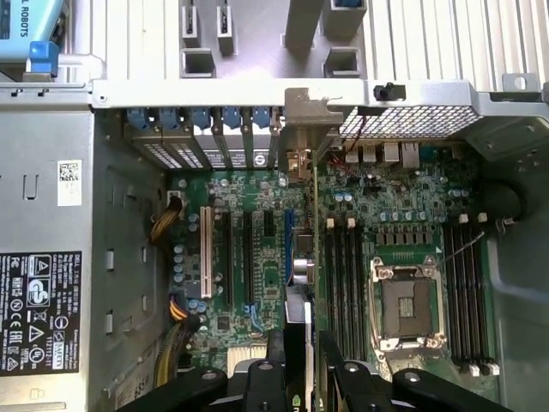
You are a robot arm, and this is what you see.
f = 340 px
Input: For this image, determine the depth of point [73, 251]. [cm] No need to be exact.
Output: 18cm.
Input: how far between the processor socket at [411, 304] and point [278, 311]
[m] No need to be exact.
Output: 0.13m.
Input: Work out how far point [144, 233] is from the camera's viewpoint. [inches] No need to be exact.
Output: 11in.
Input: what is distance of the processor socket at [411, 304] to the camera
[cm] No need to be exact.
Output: 34cm.
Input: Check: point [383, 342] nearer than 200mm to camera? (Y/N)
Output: N.
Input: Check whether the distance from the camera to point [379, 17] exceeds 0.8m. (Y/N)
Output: N.
